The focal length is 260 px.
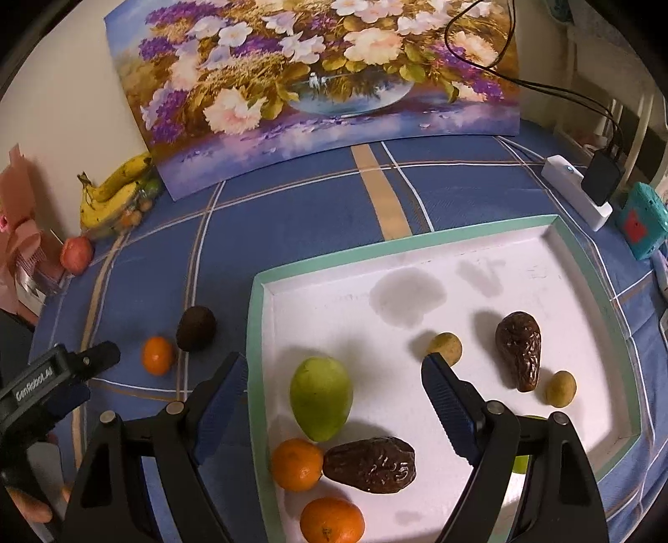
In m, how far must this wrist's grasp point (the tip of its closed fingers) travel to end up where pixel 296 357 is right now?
0.060

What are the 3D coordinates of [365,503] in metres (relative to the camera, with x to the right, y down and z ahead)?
(0.021, 0.138, 0.119)

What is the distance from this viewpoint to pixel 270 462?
0.129m

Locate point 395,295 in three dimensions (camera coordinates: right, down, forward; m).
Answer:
(0.048, 0.007, 0.191)

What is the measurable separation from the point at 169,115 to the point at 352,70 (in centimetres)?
25.4

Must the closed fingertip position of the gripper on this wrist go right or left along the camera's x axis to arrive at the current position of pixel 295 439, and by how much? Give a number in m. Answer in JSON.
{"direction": "left", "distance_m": 0.023}

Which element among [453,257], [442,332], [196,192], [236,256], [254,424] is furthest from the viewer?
[196,192]

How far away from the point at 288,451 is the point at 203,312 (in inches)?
5.04

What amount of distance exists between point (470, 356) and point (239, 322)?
0.182 metres

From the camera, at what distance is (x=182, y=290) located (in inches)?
9.28

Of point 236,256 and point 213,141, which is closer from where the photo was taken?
point 236,256

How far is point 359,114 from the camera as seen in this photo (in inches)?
11.05

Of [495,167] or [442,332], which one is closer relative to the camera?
[442,332]

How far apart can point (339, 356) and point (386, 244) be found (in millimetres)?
88

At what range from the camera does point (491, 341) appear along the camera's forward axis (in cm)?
15.8

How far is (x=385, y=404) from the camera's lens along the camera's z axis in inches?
6.02

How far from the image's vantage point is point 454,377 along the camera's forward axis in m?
0.084

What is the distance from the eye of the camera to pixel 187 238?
0.276 m

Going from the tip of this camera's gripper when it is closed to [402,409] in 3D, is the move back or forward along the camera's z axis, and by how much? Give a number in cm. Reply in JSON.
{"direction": "forward", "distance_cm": 2.0}

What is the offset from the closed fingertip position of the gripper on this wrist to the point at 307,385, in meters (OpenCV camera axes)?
(-0.015, 0.018, 0.006)

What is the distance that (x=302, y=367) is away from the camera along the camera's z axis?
0.144m

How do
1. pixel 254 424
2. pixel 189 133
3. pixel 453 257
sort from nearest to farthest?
pixel 254 424 < pixel 453 257 < pixel 189 133

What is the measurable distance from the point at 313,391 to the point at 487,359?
0.399 ft

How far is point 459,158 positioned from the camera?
0.267 metres

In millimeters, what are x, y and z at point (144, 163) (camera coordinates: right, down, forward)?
(-294, -193, 285)

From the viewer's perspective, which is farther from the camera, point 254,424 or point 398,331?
point 398,331

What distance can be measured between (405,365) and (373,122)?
0.300 metres
